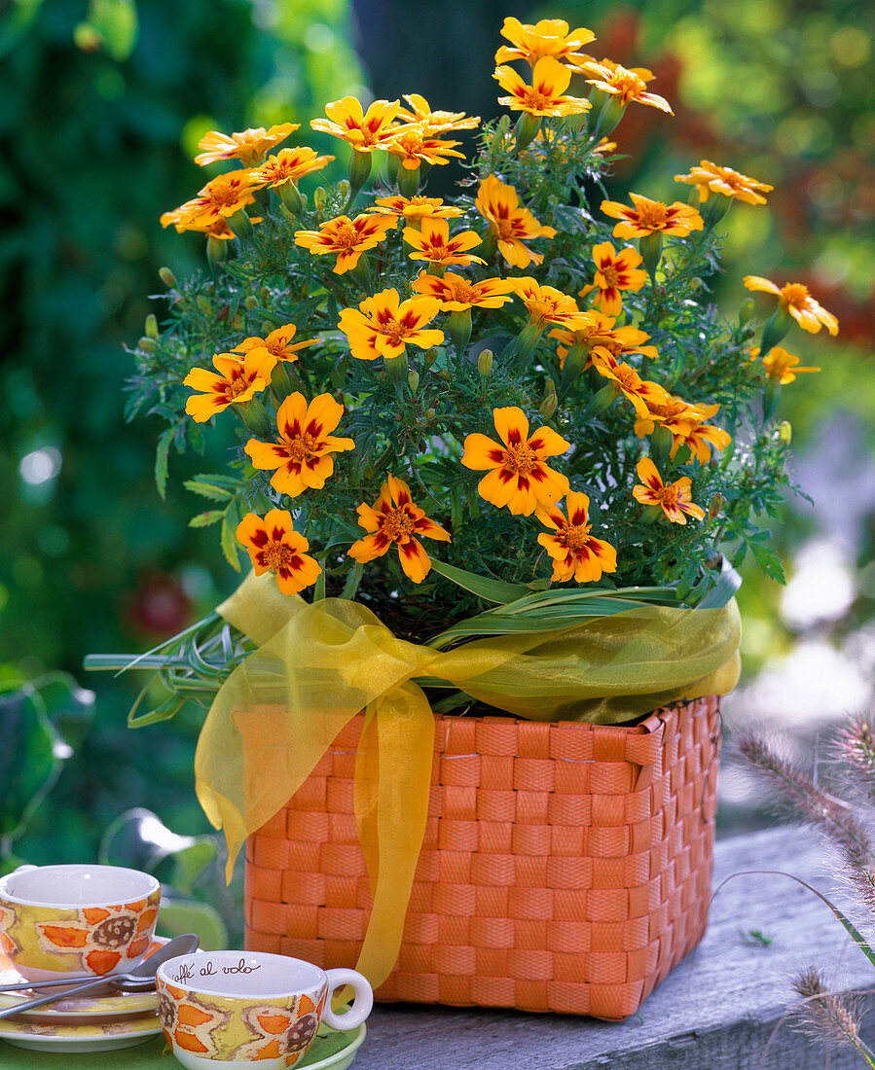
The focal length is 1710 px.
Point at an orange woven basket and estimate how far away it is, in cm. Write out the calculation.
Pixel: (513, 864)
Edges: (246, 906), (712, 832)
Apparent span = sqrt((712 - 246)^2 + (906 - 832)^2) = 472 px
Actual span: about 20.5 cm
Distance from the camera = focal length * actual span / apparent span = 1710 * 20.5 / 472 = 74.3 cm
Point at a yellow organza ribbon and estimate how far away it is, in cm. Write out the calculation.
Pixel: (401, 715)
Edges: (195, 762), (739, 633)
Apparent span = sqrt((739 - 195)^2 + (762 - 633)^2) = 559 px
Actual span: about 24.1 cm
Distance from the camera = focal length * actual span / apparent span = 1710 * 24.1 / 559 = 73.7 cm
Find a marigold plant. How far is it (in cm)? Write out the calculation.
Pixel: (478, 355)
Edges: (167, 318), (788, 382)
Apparent span = sqrt((788 - 167)^2 + (382 - 318)^2) = 624 px
Actual span: about 26.8 cm
Distance from the camera = focal length * actual span / apparent span = 1710 * 26.8 / 624 = 73.4 cm
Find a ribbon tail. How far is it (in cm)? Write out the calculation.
Pixel: (396, 821)
Edges: (375, 987), (412, 684)
Apparent span = sqrt((412 - 375)^2 + (987 - 684)^2) = 305 px
Actual span: about 13.1 cm
Distance from the camera = focal length * actual span / apparent span = 1710 * 13.1 / 305 = 73.4 cm
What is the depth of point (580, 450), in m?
0.772
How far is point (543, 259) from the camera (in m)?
0.758
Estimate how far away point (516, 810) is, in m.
0.739
